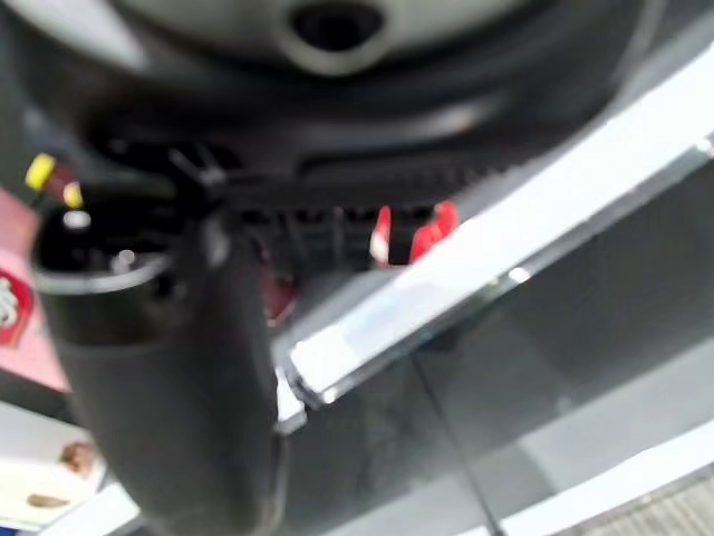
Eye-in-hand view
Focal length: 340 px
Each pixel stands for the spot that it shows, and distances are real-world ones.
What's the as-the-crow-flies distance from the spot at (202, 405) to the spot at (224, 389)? About 0.5 cm
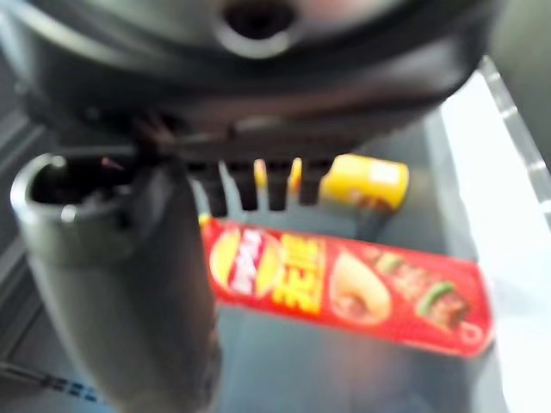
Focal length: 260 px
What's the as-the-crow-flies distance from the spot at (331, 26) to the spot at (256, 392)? About 37.2 cm
